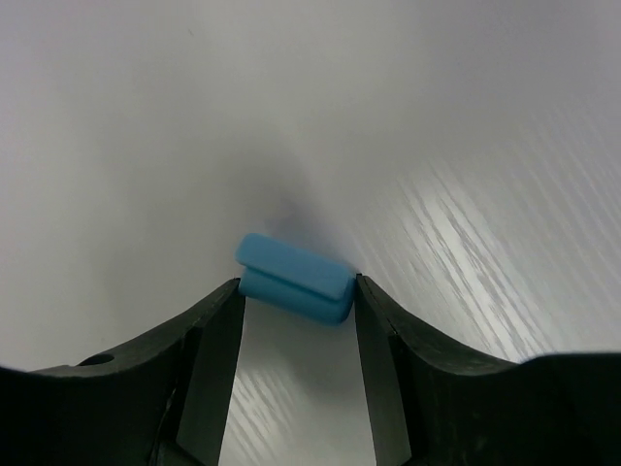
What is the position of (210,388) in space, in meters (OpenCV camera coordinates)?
(-0.026, 0.039, 0.098)

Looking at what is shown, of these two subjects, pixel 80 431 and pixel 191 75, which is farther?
pixel 191 75

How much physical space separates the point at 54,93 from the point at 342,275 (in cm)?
13.2

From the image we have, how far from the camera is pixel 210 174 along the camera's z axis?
5.82 inches

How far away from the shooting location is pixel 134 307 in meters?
0.15

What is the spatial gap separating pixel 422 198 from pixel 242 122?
74 millimetres

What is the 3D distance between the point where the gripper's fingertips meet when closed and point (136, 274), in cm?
6.5

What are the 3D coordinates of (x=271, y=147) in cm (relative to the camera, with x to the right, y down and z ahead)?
(-1.6, -3.4, 14.6)

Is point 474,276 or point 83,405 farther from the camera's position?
point 474,276

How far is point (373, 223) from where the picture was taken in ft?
0.48

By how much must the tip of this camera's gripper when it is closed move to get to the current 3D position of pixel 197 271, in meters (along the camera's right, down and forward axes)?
(-0.040, -0.005, 0.001)

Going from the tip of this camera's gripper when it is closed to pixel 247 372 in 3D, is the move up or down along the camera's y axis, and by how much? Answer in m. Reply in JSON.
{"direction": "down", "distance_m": 0.035}

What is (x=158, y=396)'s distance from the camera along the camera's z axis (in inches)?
2.60

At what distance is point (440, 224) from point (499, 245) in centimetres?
2.4

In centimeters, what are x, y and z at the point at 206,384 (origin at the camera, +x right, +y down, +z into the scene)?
(-2.6, 3.7, 9.5)

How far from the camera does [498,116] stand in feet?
0.46

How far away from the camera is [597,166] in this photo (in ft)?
0.46

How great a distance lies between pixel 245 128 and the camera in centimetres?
14.6

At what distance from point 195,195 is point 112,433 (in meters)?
0.10

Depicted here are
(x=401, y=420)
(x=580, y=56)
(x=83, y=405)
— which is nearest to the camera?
(x=83, y=405)

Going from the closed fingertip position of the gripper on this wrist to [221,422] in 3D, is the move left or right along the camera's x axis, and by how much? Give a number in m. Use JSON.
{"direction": "left", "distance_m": 0.021}

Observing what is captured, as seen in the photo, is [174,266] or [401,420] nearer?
[401,420]

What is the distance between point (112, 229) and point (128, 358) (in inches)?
3.65

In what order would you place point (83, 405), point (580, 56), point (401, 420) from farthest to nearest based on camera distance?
point (580, 56)
point (401, 420)
point (83, 405)

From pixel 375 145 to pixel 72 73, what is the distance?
121 mm

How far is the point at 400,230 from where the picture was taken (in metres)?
0.14

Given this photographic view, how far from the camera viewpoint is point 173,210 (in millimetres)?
149
